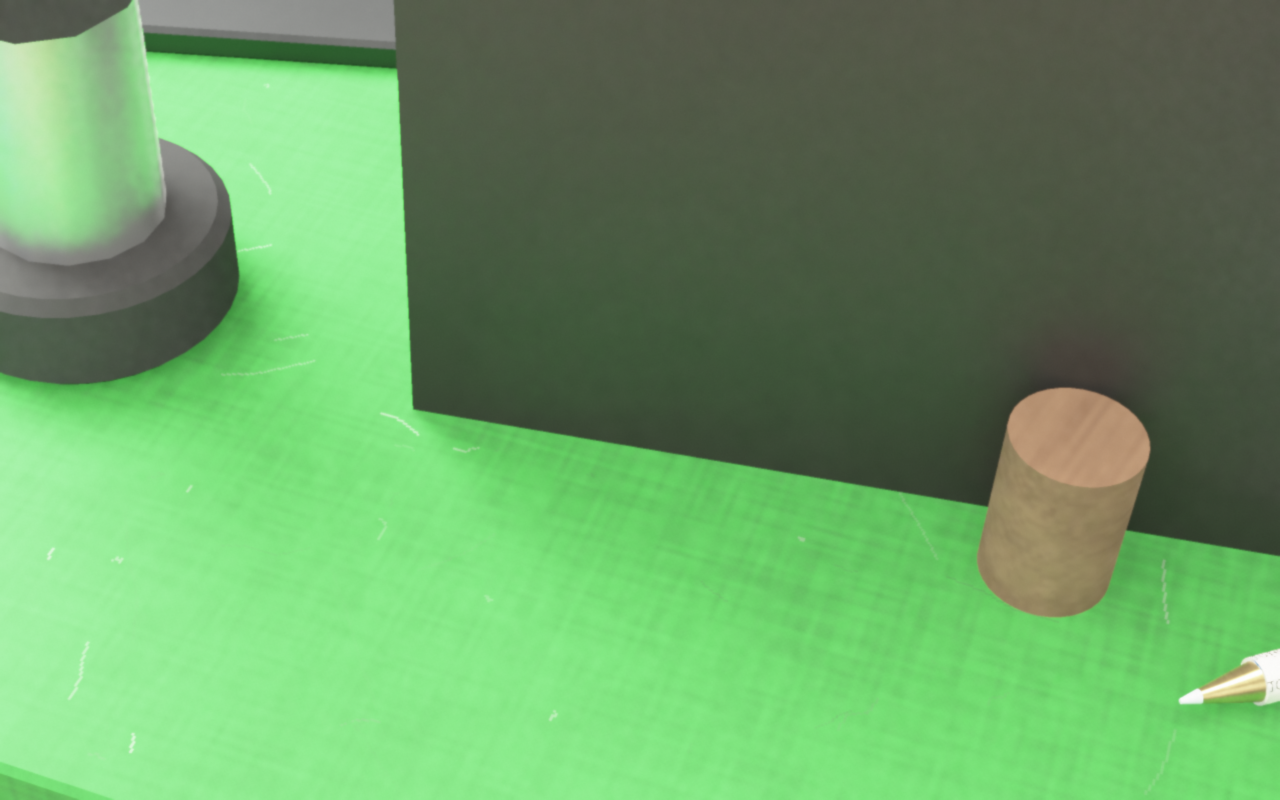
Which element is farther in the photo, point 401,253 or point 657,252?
point 401,253

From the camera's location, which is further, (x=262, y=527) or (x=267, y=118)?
(x=267, y=118)

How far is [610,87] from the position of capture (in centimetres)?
52.9

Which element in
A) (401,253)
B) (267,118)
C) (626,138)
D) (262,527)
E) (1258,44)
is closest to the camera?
(1258,44)

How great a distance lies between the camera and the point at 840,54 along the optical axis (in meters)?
0.51

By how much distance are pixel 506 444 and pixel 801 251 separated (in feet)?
0.39

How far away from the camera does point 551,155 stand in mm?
548

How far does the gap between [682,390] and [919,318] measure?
0.08 meters

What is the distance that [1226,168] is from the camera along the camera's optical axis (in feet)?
1.67

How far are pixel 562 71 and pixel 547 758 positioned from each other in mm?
181

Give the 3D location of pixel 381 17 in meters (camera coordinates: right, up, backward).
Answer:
(-0.098, 0.145, -0.762)

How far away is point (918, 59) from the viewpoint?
50.6 cm

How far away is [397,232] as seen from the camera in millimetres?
688

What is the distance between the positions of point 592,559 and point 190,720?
12.3cm

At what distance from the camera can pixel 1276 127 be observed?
49.9 cm

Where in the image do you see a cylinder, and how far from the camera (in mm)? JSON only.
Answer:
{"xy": [1061, 501], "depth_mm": 544}

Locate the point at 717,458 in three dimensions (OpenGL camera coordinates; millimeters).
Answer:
(24, -18, -614)

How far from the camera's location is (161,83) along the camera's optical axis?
745 mm
